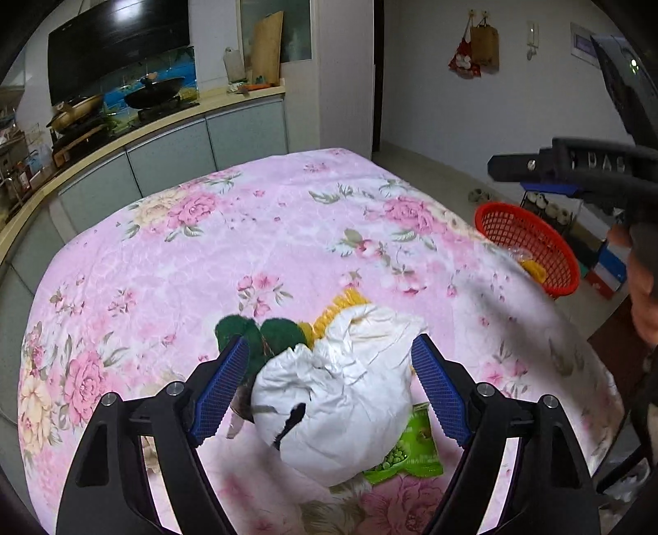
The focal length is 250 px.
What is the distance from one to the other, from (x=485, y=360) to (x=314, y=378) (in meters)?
0.14

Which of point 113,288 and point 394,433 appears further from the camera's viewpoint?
point 113,288

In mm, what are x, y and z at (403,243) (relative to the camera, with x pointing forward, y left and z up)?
(262, -80, 32)

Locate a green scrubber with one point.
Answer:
[257,333]

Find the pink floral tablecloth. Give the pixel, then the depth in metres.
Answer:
(230, 247), 0.262 metres

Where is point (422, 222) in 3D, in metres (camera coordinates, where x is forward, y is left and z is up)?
(0.284, -0.112, 0.061)

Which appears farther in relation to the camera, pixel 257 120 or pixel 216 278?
pixel 257 120

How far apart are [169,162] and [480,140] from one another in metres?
2.07

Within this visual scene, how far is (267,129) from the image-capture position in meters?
1.04

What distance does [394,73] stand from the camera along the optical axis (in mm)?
1723

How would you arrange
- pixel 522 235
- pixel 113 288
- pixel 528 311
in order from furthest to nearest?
pixel 522 235, pixel 113 288, pixel 528 311

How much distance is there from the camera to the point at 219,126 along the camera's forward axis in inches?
34.86

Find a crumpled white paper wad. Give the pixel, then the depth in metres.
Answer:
(333, 395), 0.098 metres

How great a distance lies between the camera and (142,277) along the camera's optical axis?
23.2 centimetres

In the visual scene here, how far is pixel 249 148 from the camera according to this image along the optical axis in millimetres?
1047

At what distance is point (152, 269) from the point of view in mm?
240

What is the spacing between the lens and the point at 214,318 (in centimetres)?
20.1

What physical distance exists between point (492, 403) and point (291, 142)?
128.6 centimetres

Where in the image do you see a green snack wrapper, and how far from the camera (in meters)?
(411, 449), 0.114 meters

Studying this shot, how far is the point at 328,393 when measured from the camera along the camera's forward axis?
0.10m

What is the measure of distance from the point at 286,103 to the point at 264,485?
1.29 meters
